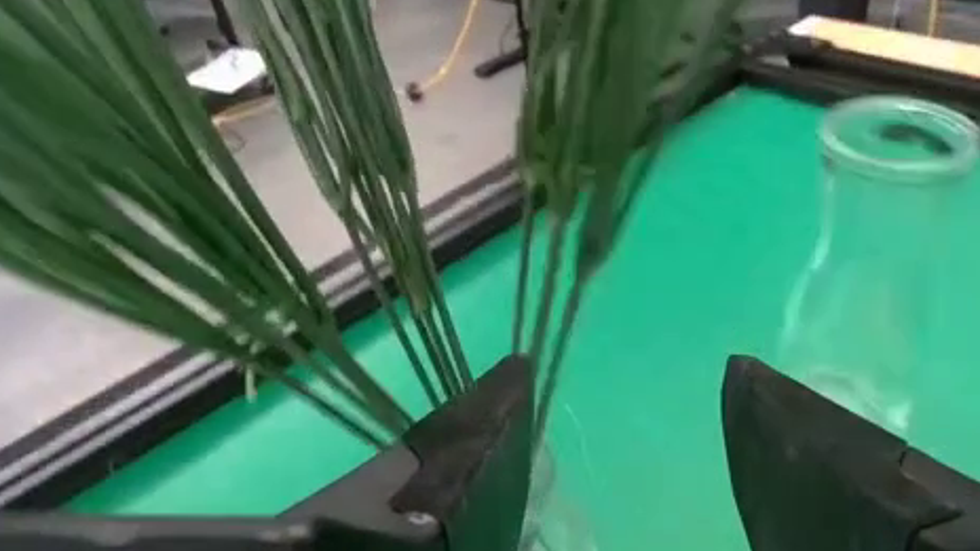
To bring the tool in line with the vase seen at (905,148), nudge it right.
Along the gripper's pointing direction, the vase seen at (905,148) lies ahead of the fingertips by 0.12 metres.
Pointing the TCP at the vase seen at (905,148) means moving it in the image up.
